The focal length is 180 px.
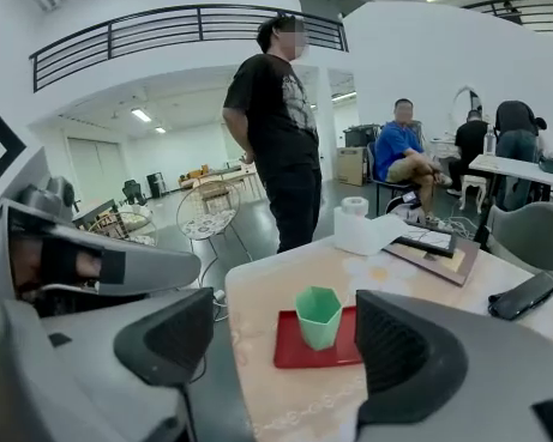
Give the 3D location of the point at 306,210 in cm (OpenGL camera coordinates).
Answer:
(13.7, 4.8, -81.7)

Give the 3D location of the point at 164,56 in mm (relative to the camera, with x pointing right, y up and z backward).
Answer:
(-1627, 2269, -1720)

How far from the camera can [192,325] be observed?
7.2 cm

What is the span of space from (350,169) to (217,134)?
138.57 inches

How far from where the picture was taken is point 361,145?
266.3 centimetres

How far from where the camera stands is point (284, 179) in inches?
29.56

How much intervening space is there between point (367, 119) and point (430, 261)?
3660 millimetres

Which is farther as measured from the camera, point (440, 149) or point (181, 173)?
point (181, 173)

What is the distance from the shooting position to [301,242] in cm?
85.8

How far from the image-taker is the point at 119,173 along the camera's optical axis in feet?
12.639

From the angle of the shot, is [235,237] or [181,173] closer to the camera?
[235,237]

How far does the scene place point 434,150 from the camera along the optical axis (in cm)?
191.4

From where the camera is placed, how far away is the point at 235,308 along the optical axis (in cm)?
36.4

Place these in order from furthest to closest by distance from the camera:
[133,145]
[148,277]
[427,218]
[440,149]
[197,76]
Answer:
[133,145] > [197,76] > [440,149] > [427,218] > [148,277]

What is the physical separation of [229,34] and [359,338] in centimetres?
364.9

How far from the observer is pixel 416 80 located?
188.1 centimetres

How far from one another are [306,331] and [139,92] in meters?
3.867

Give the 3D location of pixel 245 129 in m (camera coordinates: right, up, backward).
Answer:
(-0.140, 0.396, -0.724)

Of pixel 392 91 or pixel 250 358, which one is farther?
pixel 392 91

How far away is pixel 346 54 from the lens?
2.620 metres

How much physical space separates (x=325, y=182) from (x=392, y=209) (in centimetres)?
216.5

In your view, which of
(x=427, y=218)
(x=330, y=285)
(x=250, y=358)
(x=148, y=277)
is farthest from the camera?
(x=427, y=218)

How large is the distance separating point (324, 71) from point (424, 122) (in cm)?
199.8
